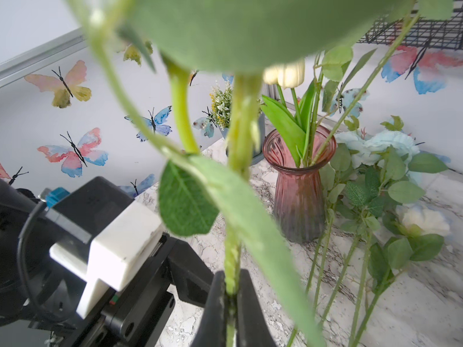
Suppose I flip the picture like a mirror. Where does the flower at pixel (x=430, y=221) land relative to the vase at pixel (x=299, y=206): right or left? left
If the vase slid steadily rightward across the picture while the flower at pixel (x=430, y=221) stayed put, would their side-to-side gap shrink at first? yes
